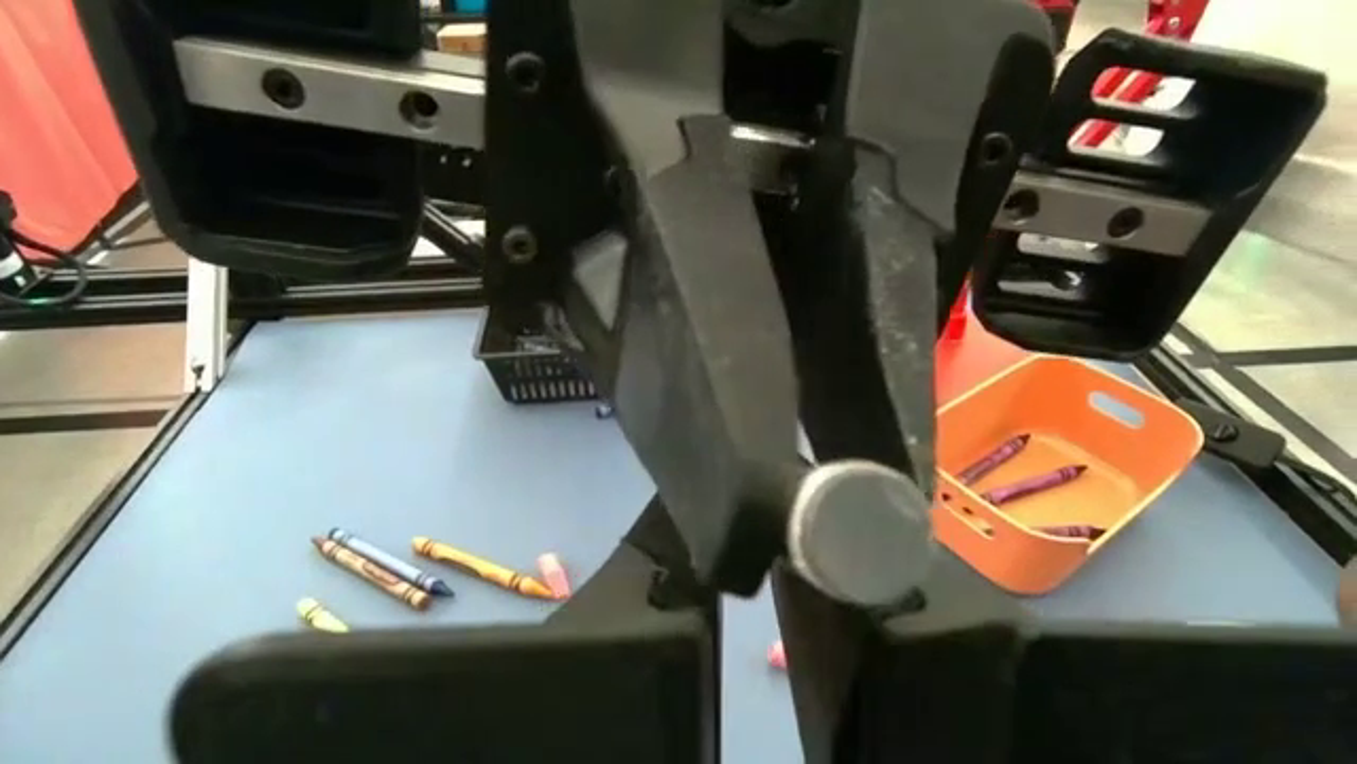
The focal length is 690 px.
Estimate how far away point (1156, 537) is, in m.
0.398
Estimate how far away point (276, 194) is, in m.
0.120
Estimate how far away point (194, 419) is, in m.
0.503
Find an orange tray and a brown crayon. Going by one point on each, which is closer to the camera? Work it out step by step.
Orange tray: at (1105, 425), depth ≈ 43.2 cm
Brown crayon: at (342, 554), depth ≈ 39.2 cm
Comparison: 39.2 < 43.2
Closer to the camera: brown crayon
